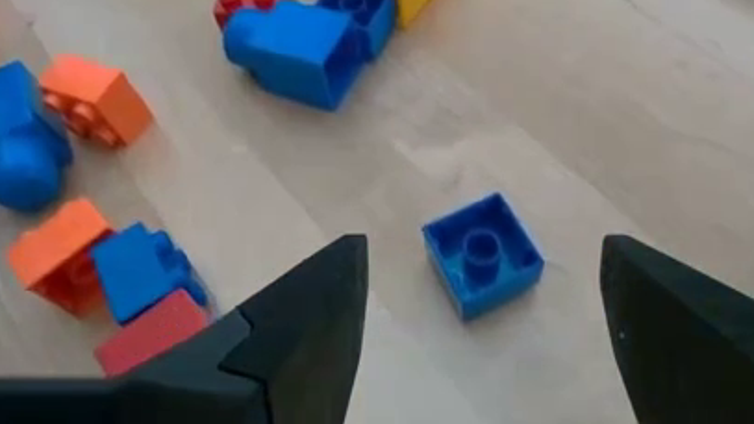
What's the distance between the gripper's fingertips and the small blue block located at (478, 252) in m? Reply in plain English.

The fingertips are 0.104 m from the small blue block located at (478, 252).

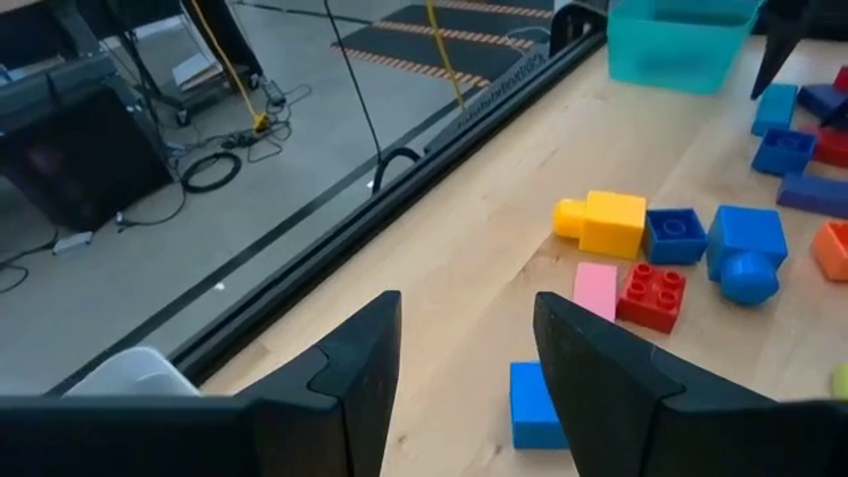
What's the distance between the gripper's fingertips and the blue block located at (530, 404) in m? Reply in plain English.

The fingertips are 0.112 m from the blue block located at (530, 404).

